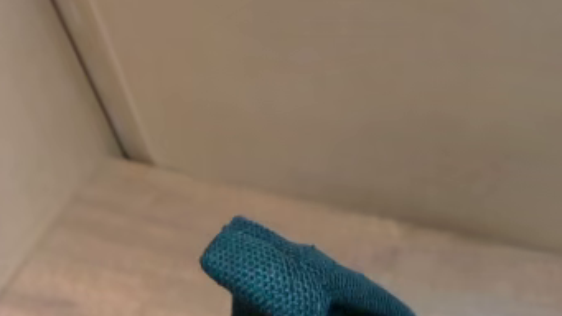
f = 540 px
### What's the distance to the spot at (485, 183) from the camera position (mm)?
Roughly 662 millimeters.

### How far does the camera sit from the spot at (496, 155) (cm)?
It's about 61.7 centimeters away.

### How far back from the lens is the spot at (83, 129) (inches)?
Depth: 32.4 inches.

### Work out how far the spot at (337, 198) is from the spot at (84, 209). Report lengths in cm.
approx 38.8 centimeters

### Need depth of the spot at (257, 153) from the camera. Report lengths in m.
It's about 0.762 meters away.

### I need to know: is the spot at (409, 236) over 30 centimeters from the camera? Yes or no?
Yes.

